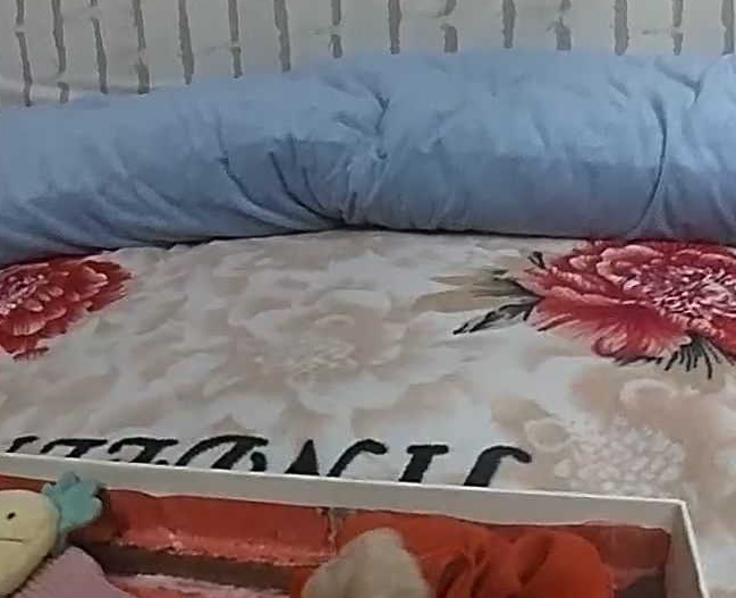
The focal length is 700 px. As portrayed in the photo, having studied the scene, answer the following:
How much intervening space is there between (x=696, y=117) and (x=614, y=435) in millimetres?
387

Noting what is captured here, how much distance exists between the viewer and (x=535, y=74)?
66.5 cm

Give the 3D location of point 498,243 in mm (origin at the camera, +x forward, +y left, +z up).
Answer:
(583, -108, 48)

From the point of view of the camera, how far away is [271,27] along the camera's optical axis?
1.004m

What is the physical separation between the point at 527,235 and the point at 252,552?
1.356 ft

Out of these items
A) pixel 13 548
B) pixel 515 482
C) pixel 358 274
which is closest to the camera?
pixel 13 548

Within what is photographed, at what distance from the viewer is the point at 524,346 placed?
0.387 meters

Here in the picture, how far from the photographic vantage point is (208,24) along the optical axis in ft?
3.341

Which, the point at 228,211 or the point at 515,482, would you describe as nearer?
the point at 515,482

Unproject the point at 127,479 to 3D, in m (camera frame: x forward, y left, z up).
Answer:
(0.260, 0.097, -0.067)

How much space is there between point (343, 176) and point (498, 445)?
0.358m

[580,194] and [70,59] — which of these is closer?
[580,194]

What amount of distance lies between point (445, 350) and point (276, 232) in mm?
304

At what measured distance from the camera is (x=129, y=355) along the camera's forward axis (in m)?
0.437

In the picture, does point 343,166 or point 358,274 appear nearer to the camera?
point 358,274

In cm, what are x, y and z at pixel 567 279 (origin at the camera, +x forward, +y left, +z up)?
(49.9, -14.5, 1.7)

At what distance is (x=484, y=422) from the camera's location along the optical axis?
32.1 centimetres

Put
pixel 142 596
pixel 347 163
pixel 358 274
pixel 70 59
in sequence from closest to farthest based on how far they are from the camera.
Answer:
pixel 142 596 → pixel 358 274 → pixel 347 163 → pixel 70 59

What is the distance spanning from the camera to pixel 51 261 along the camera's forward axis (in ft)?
2.236

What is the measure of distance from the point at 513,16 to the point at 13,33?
84.3 cm

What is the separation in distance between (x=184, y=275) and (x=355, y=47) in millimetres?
562

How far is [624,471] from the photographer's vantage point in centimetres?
27.6

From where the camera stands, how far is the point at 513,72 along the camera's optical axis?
2.207ft
